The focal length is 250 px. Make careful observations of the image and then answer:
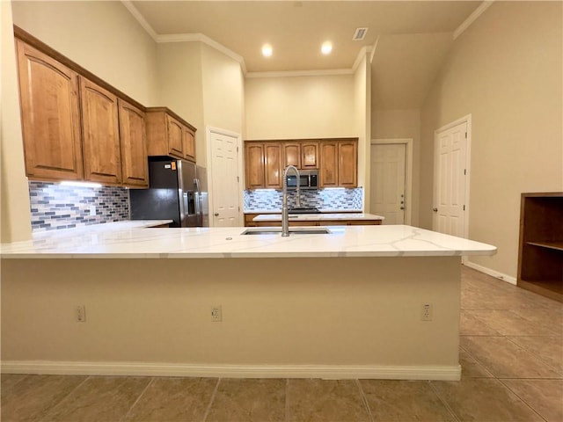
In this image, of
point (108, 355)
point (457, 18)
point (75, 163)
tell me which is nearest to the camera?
point (108, 355)

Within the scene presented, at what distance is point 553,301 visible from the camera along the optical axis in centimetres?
254

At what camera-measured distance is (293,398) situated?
4.59ft

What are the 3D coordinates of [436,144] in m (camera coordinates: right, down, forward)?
(2.80, -1.20, 4.54)

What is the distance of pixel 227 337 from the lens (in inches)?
62.3

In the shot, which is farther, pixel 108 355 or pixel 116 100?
pixel 116 100

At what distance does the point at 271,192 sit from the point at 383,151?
2514 millimetres

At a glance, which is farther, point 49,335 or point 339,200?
point 339,200

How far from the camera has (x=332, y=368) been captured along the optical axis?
5.09 feet

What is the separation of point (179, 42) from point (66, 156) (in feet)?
9.81

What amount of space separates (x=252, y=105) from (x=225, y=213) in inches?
93.7

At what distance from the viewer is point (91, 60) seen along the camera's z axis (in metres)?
2.72

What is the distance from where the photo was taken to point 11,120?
1557 mm

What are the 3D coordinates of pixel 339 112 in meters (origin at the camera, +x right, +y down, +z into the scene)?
(1.18, -2.02, 5.14)

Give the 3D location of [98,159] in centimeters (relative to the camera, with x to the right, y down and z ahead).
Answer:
(-171, -48, 236)

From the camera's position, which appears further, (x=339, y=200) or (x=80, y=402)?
(x=339, y=200)

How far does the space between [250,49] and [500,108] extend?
149 inches

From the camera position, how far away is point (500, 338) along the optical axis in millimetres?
1963

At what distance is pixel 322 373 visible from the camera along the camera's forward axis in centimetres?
155

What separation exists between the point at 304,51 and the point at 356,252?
14.2ft

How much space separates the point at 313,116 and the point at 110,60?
348 cm

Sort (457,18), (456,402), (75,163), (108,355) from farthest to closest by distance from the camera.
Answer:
(457,18) > (75,163) > (108,355) > (456,402)

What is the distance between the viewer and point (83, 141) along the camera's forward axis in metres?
2.18
